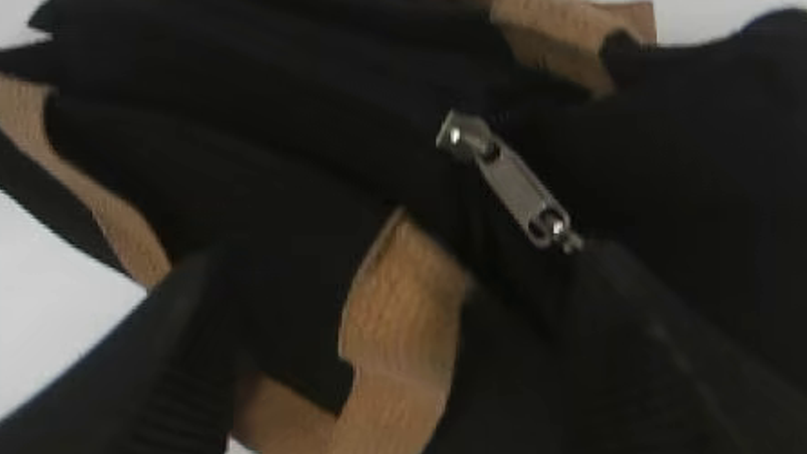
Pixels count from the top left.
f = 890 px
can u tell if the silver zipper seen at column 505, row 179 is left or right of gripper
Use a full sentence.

With respect to the fingers, the silver zipper seen at column 505, row 179 is located on the right.

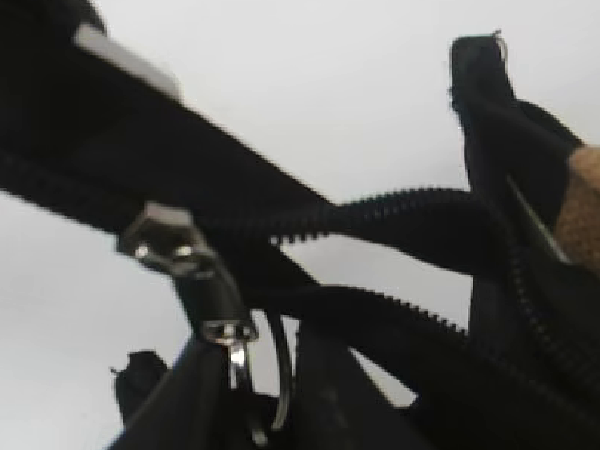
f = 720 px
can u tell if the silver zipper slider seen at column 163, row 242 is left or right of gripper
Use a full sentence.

With respect to the fingers, the silver zipper slider seen at column 163, row 242 is located on the left.

